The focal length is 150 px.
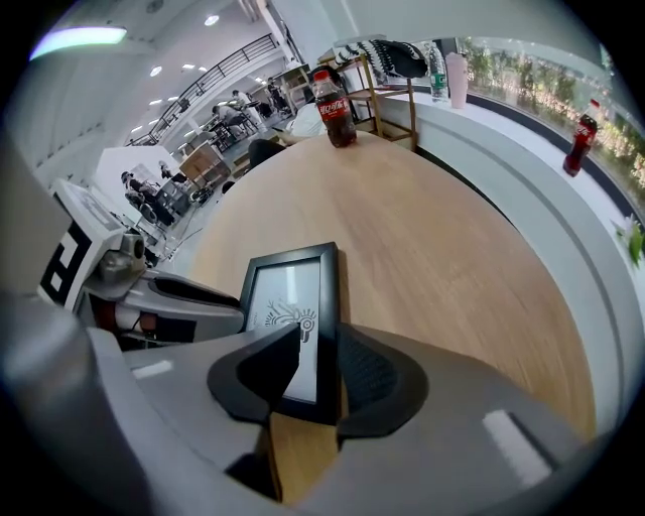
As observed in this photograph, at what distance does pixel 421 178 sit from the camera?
17.1 centimetres

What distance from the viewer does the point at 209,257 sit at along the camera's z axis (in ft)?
0.89

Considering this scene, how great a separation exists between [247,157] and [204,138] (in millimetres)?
1997

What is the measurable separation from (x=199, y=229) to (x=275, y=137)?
69.58 inches

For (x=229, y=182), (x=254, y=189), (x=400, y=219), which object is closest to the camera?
(x=400, y=219)

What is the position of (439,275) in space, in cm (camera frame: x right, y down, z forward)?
(10.2, 2.0, 11.1)

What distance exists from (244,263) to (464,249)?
26.9 cm

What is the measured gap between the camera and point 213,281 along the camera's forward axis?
22.4 cm

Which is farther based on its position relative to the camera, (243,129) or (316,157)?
(243,129)

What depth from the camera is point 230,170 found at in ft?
8.09

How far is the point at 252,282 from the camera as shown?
16.9cm

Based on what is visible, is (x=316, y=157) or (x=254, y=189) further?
(x=254, y=189)

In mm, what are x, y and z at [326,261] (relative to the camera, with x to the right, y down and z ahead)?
(4, 9, 147)

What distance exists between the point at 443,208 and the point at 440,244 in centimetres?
5.0

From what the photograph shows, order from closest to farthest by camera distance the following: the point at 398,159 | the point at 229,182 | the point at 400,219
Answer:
1. the point at 400,219
2. the point at 398,159
3. the point at 229,182

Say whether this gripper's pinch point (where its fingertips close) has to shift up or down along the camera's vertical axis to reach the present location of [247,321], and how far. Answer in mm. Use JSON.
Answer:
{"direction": "down", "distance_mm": 22}

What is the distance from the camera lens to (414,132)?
2.392 ft

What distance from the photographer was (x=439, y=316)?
96mm

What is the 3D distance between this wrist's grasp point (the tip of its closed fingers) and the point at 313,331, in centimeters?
2.2

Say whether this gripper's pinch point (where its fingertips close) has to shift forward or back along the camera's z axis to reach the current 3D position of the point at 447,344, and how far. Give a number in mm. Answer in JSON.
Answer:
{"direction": "back", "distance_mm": 23}

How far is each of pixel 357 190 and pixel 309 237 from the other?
3.71 inches

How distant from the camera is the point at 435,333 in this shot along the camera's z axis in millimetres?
92

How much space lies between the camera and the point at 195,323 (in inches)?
3.54

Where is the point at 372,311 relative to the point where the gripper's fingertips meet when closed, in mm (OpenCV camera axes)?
(50, -3, 13)

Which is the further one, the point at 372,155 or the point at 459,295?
the point at 372,155

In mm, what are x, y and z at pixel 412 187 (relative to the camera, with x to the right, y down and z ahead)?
(116, -82, 169)

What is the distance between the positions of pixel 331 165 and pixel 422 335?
29.3 cm
